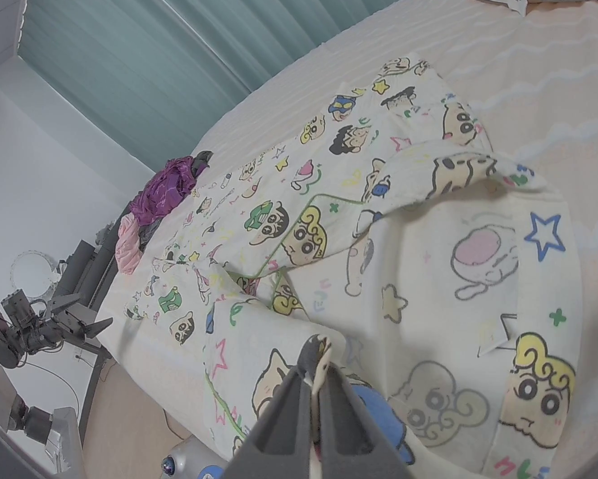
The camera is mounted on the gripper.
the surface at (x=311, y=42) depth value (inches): 46.6
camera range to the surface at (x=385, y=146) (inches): 7.4
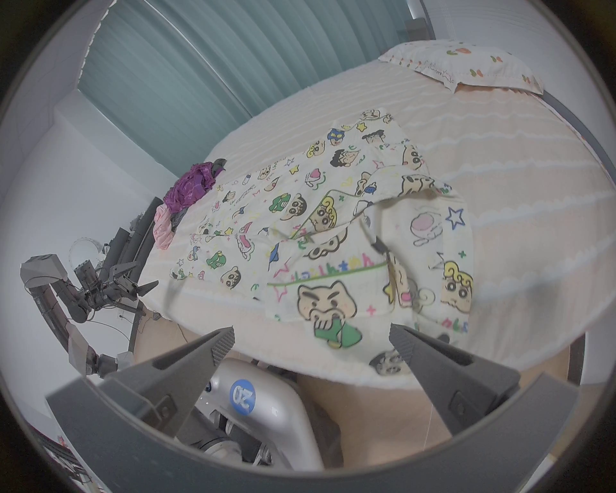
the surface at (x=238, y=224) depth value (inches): 13.5
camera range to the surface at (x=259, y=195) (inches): 14.1
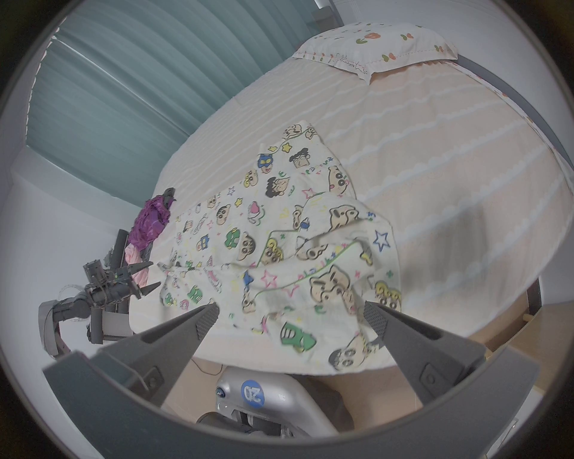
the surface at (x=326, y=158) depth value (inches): 10.0
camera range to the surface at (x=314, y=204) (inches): 8.9
